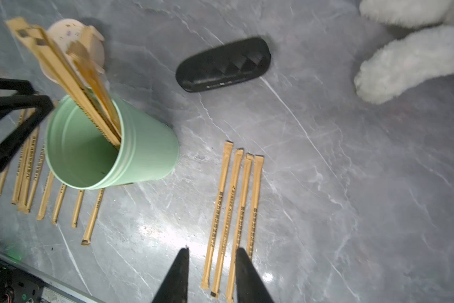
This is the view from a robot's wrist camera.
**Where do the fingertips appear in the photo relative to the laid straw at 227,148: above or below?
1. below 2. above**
1

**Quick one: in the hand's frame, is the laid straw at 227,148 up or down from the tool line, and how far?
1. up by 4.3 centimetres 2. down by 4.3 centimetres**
2

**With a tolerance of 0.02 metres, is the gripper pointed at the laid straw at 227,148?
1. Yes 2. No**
2

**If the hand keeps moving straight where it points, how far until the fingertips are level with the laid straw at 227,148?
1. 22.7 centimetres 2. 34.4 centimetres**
1

